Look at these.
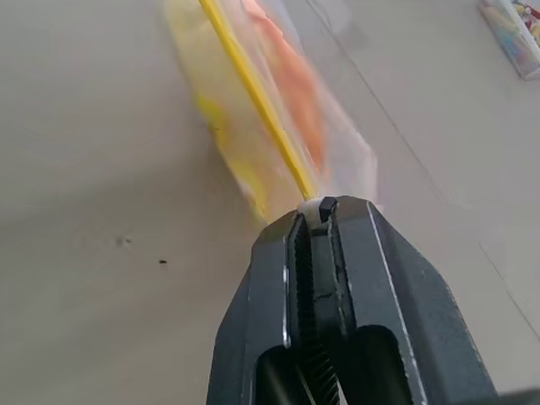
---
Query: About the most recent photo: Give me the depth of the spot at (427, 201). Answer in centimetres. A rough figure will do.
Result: 30
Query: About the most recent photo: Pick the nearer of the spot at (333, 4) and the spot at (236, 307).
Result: spot at (236, 307)
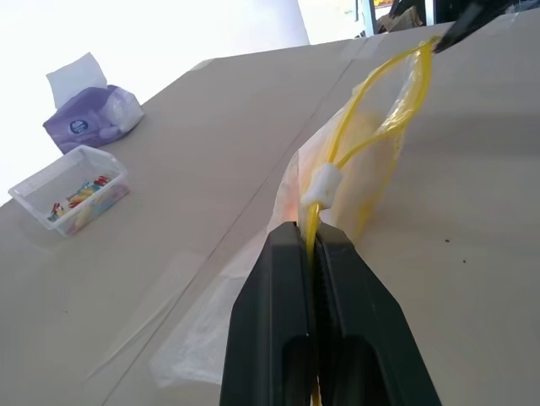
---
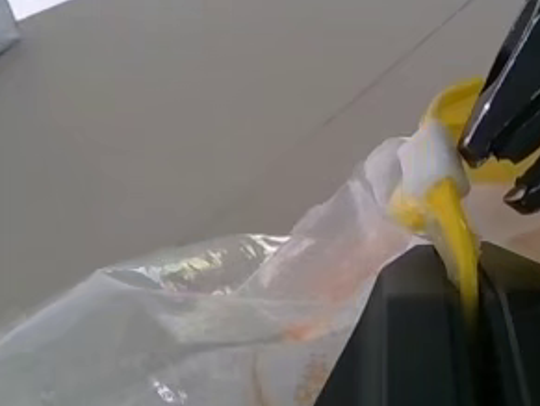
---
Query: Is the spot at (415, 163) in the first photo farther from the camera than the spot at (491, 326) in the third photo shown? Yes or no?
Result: yes
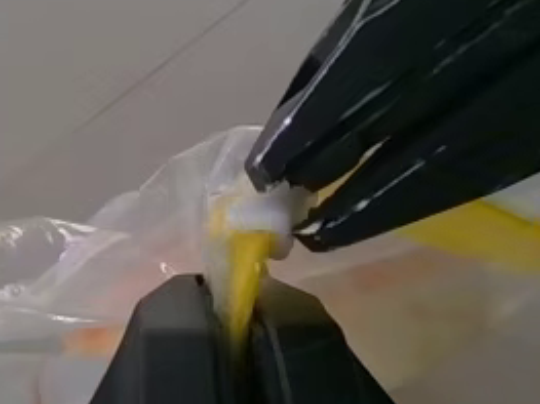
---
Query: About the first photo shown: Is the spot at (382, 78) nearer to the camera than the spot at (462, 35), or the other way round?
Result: spot at (382, 78)
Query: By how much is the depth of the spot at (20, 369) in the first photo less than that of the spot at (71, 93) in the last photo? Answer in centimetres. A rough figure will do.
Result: 27
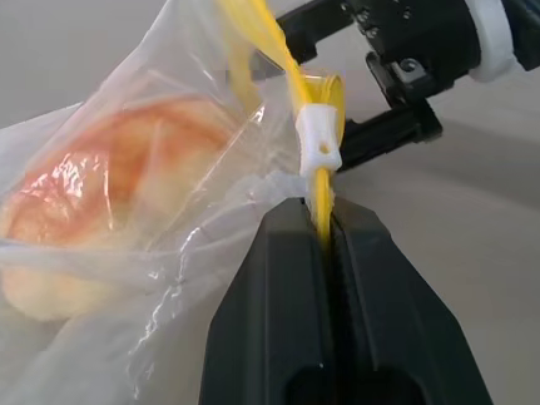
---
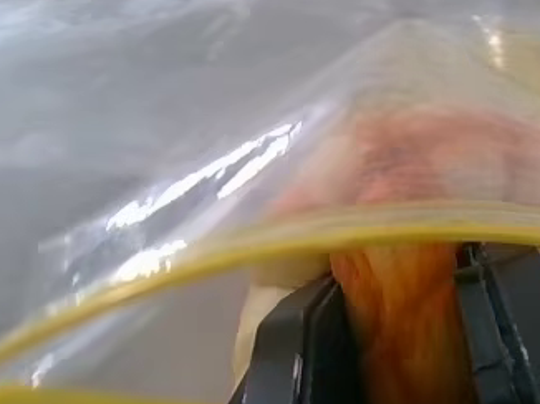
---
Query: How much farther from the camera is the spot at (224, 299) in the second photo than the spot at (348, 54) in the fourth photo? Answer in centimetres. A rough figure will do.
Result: 17
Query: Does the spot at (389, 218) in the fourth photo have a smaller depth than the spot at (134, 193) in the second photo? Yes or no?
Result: yes
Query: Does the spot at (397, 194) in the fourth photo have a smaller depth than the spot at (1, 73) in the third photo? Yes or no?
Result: yes
